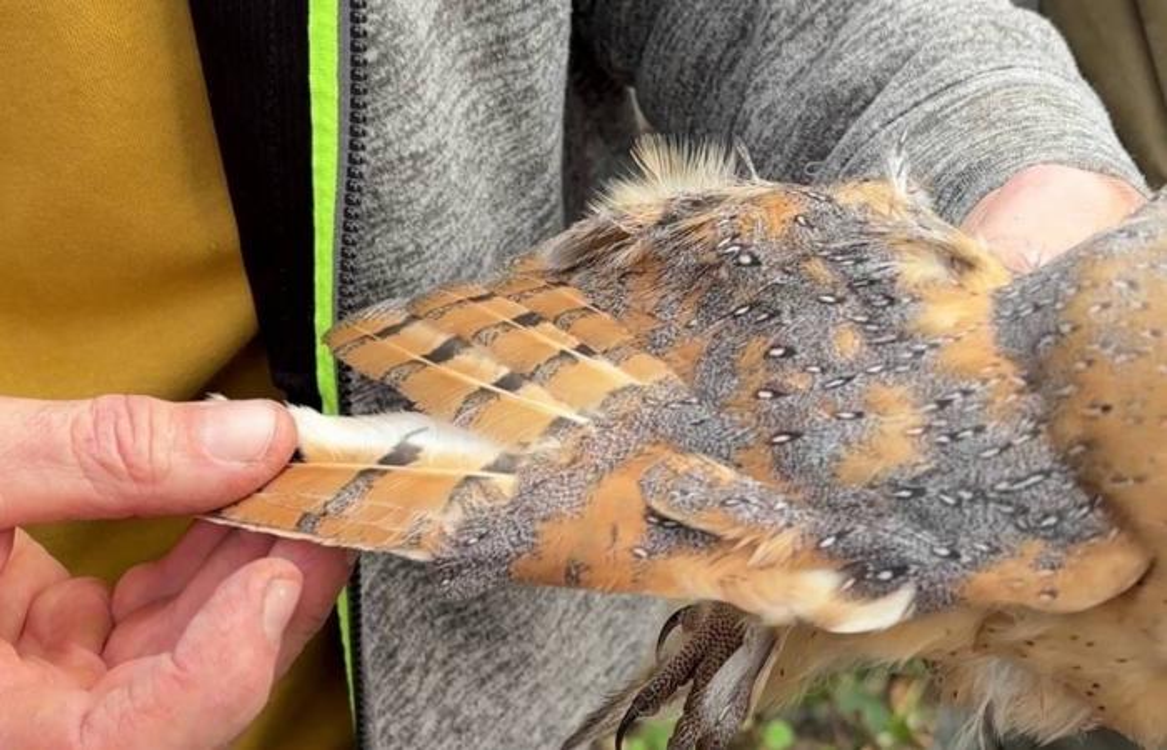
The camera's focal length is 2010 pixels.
Q: What's the distance from my viewpoint to the owl wing at (567, 469)? [centimeters]
A: ~46.9 cm.
Q: Report the depth value at the spot at (677, 302). [centimeters]
A: ~51.5 cm.
Q: Q: distance between the spot at (160, 587) and the owl wing at (567, 469)? [centimeters]
A: ~12.9 cm.
Q: Any idea how far the spot at (1059, 114) is from the spot at (377, 242)? [centimeters]
A: ~21.7 cm.
Q: Let me know the depth of the spot at (160, 587). [centimeters]
A: ~53.1 cm.
